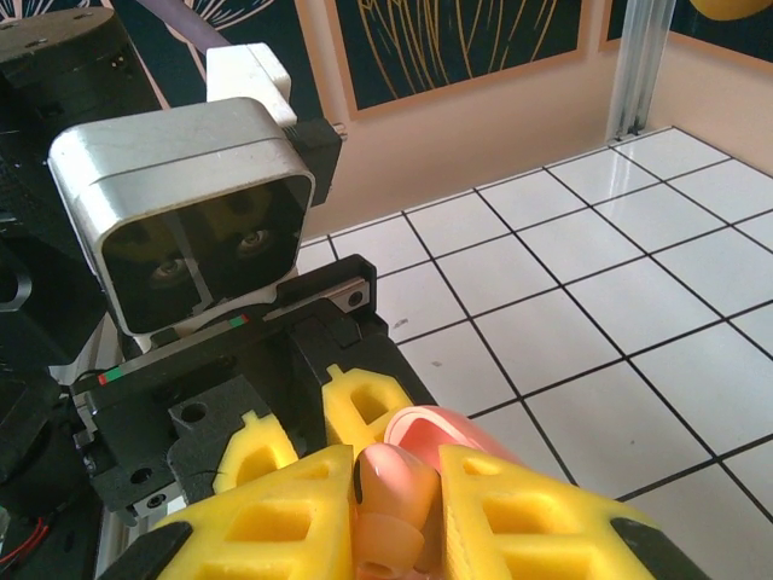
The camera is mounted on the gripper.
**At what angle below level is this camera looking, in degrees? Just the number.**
43

